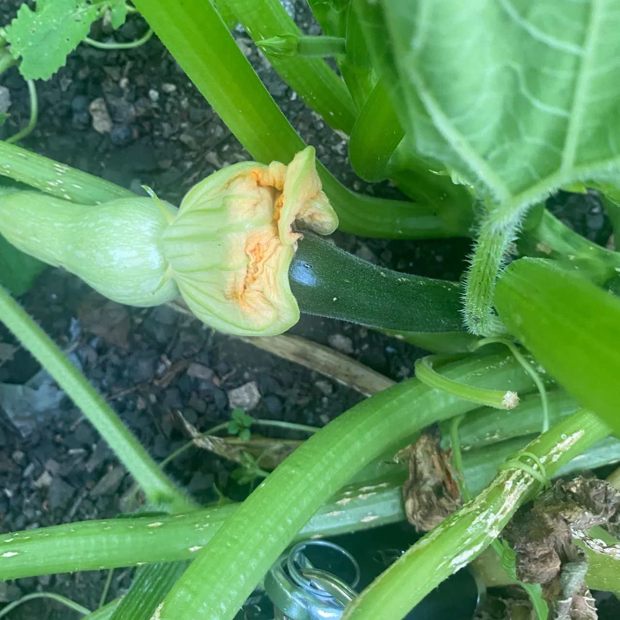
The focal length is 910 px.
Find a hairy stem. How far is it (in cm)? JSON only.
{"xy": [488, 271], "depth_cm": 39.6}
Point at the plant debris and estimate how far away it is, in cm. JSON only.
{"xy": [428, 482], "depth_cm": 46.8}
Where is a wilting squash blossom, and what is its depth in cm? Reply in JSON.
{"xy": [245, 241], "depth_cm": 41.1}
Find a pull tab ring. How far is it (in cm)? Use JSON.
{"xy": [303, 565], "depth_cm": 49.6}
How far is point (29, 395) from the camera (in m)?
0.602
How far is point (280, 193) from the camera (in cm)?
42.8
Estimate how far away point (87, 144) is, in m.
0.606
